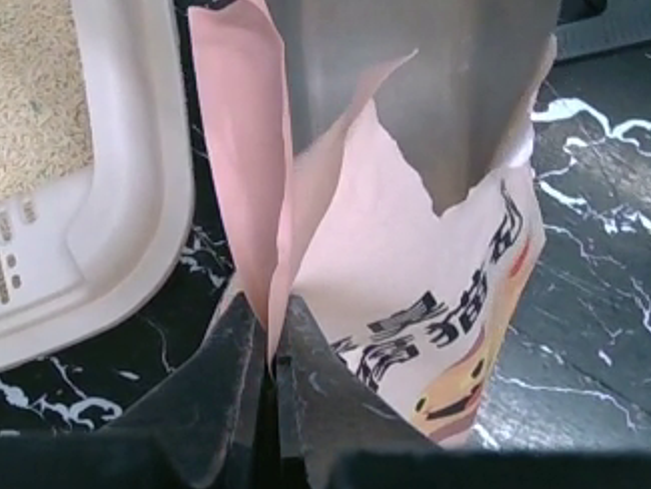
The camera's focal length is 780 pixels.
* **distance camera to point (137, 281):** 33.2cm
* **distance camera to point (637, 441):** 40.0cm
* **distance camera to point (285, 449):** 7.7cm
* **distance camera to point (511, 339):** 41.1cm
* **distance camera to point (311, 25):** 19.7cm
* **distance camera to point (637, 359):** 40.9cm
